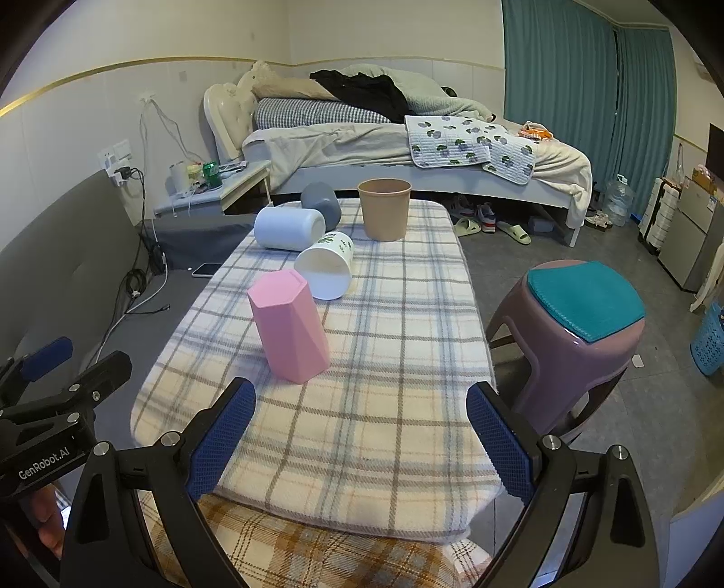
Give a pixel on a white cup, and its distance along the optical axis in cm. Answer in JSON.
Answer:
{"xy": [290, 229], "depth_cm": 40.9}

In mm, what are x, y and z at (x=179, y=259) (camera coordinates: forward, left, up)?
(802, 626, 153)

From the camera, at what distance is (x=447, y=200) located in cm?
158.0

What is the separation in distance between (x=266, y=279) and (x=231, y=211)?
1.04 m

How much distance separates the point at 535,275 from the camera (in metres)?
0.44

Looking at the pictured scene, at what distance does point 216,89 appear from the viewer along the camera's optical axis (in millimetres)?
1019

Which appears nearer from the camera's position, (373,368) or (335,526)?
(335,526)

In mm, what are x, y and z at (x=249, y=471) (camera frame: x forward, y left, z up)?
(192, 96, -142)

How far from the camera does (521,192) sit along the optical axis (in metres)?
1.22

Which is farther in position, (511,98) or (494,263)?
(511,98)

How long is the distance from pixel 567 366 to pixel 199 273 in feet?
3.16

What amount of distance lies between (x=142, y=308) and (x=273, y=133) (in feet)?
3.70

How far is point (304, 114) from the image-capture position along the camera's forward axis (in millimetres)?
1288

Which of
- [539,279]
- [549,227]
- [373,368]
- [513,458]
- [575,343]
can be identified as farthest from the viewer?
[549,227]

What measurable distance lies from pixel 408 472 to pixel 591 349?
35.0cm

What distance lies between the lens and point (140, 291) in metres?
0.73

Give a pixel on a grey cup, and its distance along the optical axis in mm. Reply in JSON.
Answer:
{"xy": [321, 204], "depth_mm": 459}

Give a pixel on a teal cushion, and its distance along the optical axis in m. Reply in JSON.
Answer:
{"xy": [575, 330], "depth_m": 0.344}

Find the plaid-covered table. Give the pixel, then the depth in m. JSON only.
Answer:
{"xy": [385, 362], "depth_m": 0.280}

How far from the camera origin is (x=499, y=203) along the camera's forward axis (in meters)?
1.57

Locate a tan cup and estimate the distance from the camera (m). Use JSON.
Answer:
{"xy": [385, 208], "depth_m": 0.420}

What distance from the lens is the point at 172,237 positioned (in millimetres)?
752

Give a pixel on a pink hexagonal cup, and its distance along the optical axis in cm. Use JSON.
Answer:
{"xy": [290, 326], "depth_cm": 22.3}
